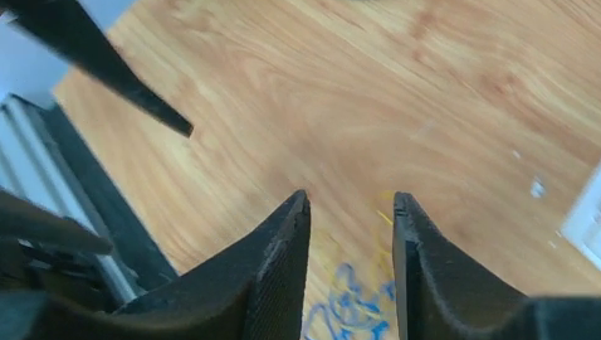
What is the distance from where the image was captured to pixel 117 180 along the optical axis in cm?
53.0

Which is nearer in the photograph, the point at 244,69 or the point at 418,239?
the point at 418,239

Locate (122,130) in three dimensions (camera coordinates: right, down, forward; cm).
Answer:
(-17.0, -4.0, 55.2)

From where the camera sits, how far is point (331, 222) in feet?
1.32

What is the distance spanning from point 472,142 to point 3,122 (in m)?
0.53

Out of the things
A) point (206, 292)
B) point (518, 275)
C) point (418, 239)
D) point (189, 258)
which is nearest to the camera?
point (206, 292)

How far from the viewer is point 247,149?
46.8 cm

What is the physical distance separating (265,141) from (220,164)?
1.79 inches

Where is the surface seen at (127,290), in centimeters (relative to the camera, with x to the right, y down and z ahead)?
(-14.1, 9.9, 48.1)

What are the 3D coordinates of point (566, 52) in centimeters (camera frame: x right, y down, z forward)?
(18.9, -8.3, 35.8)

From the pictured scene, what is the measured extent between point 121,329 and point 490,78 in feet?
1.24

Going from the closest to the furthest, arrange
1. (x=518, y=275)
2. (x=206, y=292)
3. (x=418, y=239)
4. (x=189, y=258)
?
1. (x=206, y=292)
2. (x=418, y=239)
3. (x=518, y=275)
4. (x=189, y=258)

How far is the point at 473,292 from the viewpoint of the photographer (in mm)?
79

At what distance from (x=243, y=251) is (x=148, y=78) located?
1.608 ft

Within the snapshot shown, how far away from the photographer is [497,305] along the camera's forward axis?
7.1 cm

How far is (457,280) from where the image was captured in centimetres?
8.4

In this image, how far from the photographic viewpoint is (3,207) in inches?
7.89

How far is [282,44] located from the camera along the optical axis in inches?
19.37

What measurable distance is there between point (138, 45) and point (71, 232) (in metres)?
0.41

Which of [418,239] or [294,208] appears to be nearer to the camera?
[418,239]

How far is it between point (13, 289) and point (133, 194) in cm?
14.7

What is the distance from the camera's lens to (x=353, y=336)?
365mm

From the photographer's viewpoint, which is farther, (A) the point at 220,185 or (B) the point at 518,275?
(A) the point at 220,185
